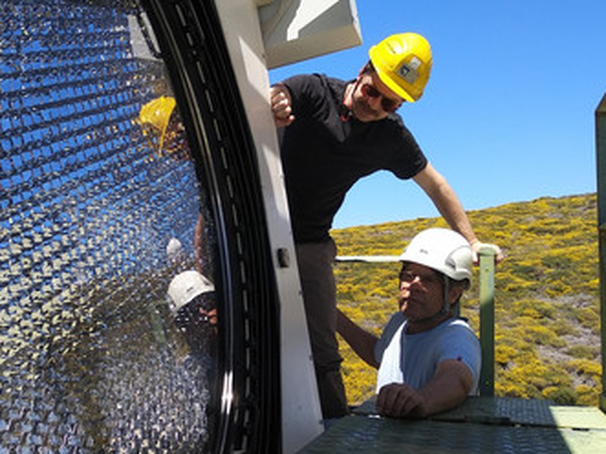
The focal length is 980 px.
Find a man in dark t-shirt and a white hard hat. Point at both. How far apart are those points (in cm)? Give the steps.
Man in dark t-shirt: pixel (345, 158), depth ≈ 366.1 cm
White hard hat: pixel (442, 253), depth ≈ 358.6 cm
Offset across the image ≈ 49.1 cm
Depth offset = 366.1 − 358.6 = 7.5 cm
Straight-line distance = √(offset across the image² + depth offset²) = √(49.1² + 7.5²) = 49.7 cm
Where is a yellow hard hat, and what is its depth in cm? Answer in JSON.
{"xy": [403, 64], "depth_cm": 361.1}
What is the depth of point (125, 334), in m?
2.474
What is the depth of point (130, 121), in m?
2.600
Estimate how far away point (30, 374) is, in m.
2.174
